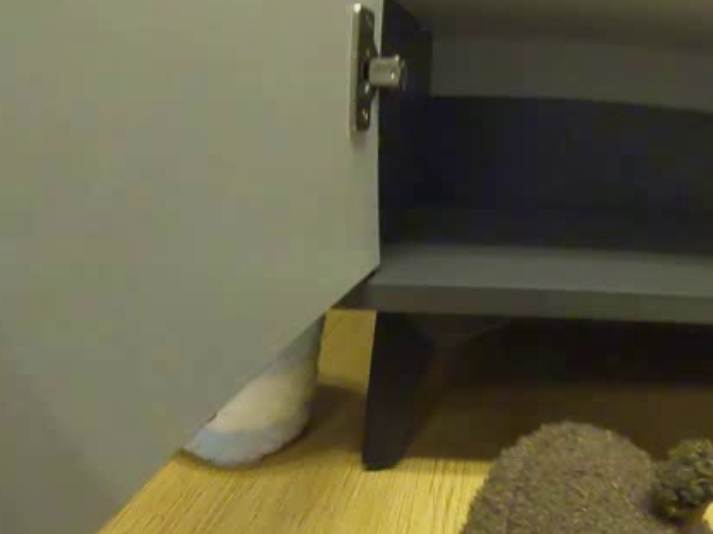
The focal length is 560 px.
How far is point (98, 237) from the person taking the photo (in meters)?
0.105

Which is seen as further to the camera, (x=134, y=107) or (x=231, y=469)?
(x=231, y=469)

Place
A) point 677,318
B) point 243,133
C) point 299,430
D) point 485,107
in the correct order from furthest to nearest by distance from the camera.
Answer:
point 485,107
point 299,430
point 677,318
point 243,133

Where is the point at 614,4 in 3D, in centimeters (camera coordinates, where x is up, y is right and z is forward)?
(19.7, 14.5, 28.5)

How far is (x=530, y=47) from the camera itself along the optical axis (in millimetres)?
430

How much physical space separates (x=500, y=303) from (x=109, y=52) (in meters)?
0.206

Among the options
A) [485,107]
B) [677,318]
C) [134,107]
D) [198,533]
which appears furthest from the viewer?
[485,107]

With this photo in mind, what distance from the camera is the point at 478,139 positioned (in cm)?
48.2

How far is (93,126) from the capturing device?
99mm

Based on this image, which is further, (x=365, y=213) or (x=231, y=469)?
(x=231, y=469)

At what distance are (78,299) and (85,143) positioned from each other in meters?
0.034

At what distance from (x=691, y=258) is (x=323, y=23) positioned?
25.2cm

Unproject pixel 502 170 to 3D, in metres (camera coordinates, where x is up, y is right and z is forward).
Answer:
(0.103, 0.130, 0.488)

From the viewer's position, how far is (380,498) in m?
0.294

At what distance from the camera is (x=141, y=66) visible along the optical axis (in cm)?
10.8

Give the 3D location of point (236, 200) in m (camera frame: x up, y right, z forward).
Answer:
(0.022, -0.035, 0.153)

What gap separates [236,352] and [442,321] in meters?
0.168

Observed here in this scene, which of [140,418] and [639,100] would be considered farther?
[639,100]

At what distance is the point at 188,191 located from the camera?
13.2cm

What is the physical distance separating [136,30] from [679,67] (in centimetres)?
46.4

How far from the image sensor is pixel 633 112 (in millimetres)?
431

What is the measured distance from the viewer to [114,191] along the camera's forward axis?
0.108 m

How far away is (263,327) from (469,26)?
0.343 m
